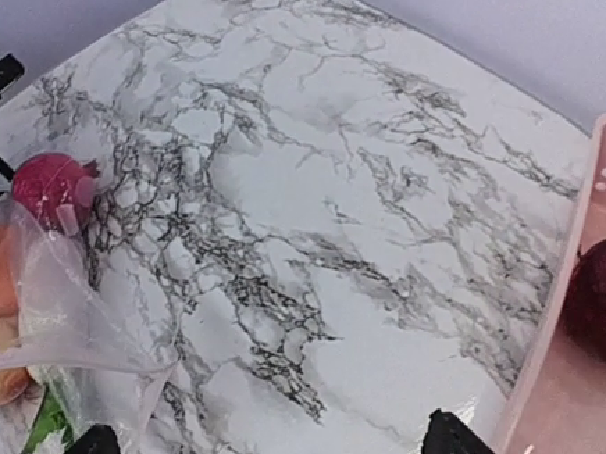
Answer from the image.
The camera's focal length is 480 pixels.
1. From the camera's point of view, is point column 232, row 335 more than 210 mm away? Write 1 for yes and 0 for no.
1
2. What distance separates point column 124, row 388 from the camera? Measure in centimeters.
Approximately 31.0 cm.
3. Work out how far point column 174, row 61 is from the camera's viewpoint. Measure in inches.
Approximately 19.9 in.
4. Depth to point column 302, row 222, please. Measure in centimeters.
Approximately 36.4 cm.
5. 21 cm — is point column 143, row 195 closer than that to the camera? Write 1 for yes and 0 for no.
0
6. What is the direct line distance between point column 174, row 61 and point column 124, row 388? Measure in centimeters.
Approximately 36.1 cm.
